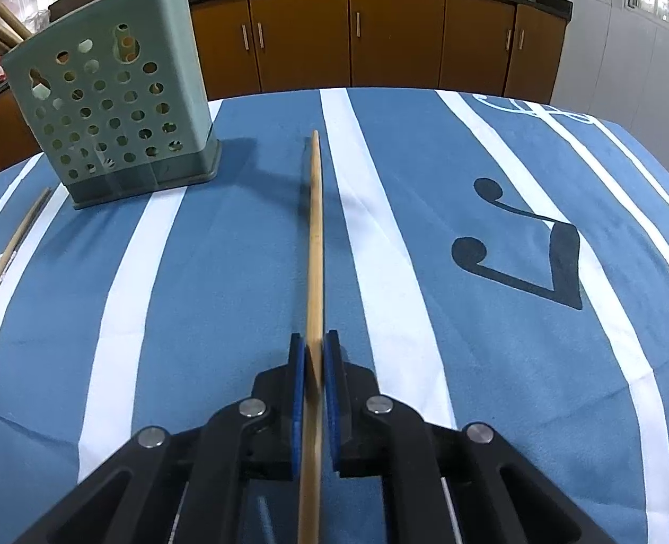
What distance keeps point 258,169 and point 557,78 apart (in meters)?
1.888

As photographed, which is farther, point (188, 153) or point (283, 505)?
point (188, 153)

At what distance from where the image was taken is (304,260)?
16.1 centimetres

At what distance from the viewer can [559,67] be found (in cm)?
116.8

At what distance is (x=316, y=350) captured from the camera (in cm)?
12.3

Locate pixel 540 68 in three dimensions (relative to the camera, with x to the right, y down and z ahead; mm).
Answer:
(1093, -1030, 1186)

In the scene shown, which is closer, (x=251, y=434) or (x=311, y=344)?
(x=251, y=434)

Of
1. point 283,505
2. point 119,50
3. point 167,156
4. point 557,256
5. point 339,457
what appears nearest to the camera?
point 339,457

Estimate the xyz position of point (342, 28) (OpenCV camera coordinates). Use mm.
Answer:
(47, -949, 1016)

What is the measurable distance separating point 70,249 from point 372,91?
31.7 centimetres

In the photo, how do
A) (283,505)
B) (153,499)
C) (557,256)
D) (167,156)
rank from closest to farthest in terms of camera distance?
1. (153,499)
2. (283,505)
3. (557,256)
4. (167,156)

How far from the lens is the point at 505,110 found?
299mm

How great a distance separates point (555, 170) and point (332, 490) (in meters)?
0.283

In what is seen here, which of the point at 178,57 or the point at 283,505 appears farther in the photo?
the point at 178,57

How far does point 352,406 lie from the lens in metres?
0.078

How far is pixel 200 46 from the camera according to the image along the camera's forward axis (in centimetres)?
95.9

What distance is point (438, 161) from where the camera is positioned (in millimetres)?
221

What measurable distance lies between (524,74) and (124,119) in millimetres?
1774

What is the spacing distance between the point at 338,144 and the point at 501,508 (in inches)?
9.34

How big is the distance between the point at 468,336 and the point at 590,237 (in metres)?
0.136

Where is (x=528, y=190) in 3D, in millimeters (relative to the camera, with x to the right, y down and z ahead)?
(143, -58, 203)

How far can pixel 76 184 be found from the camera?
0.183 metres

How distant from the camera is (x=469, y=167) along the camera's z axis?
0.217m
